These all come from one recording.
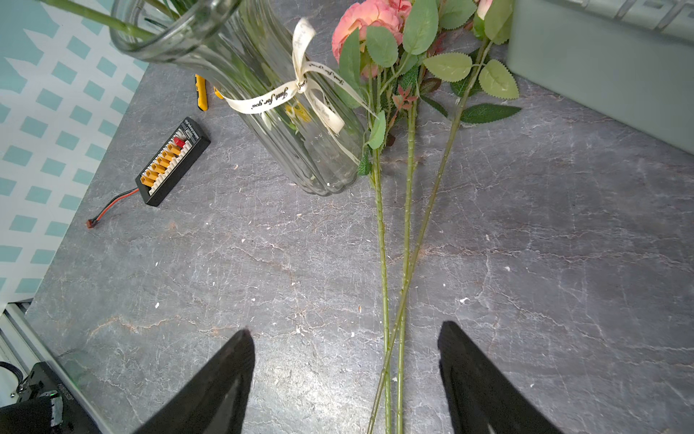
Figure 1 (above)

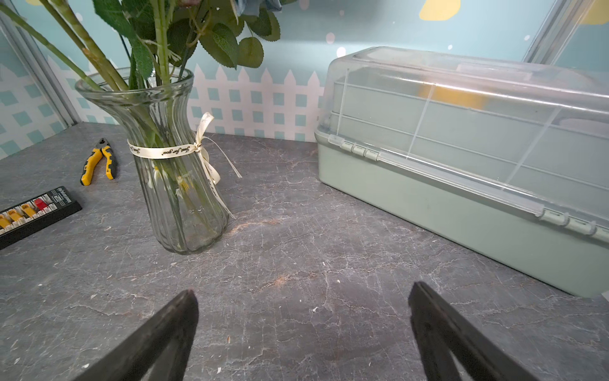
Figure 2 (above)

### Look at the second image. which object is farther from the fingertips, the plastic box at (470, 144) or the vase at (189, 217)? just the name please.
the plastic box

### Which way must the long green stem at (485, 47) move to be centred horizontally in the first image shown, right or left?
left

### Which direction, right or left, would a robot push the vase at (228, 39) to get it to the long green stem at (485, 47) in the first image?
right

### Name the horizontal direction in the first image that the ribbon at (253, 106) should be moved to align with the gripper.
right

